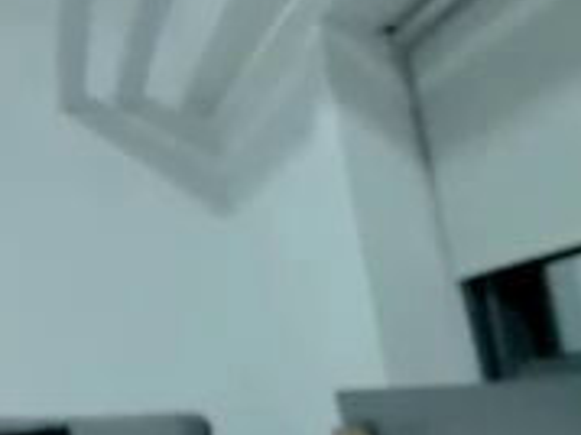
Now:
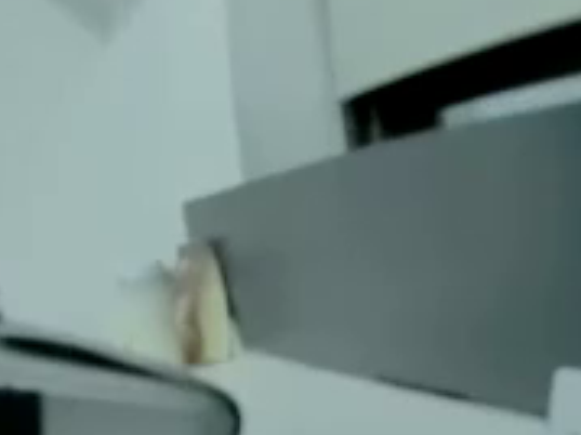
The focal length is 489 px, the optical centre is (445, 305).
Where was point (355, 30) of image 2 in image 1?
[465, 217]
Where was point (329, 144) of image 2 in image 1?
[452, 319]
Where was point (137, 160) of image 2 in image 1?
[268, 328]
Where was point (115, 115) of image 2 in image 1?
[241, 284]
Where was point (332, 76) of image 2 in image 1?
[449, 258]
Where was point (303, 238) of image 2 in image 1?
out of view
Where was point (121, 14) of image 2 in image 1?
[240, 196]
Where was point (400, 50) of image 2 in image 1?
[512, 240]
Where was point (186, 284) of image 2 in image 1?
out of view
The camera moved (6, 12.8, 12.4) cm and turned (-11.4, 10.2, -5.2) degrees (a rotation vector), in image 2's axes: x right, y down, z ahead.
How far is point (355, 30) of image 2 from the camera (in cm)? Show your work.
Match in image 1: (465, 217)
Lens distortion: too large to triangulate
Estimated depth ≈ 82.3 cm
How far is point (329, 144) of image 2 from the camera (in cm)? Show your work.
Match in image 1: (452, 319)
Lens distortion: too large to triangulate
Estimated depth ≈ 90.5 cm
